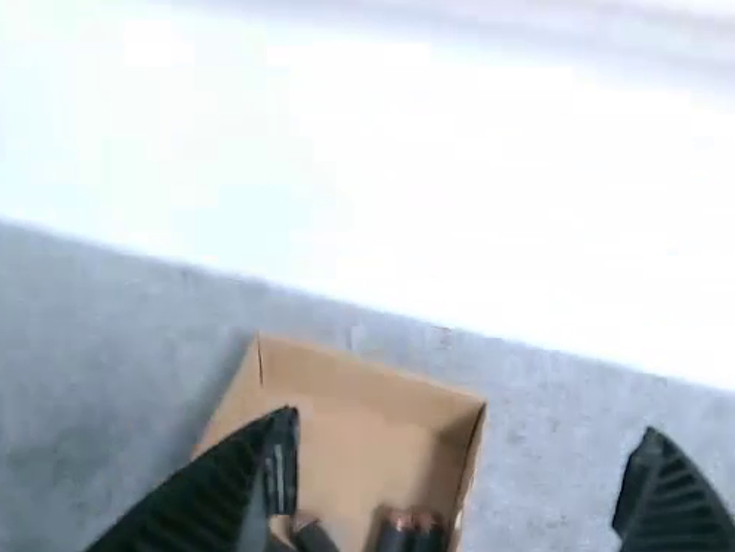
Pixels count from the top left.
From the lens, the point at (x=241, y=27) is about 39.2 cm away.
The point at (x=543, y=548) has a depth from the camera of 39.5 cm.
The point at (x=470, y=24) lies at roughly 36.3 cm from the camera.
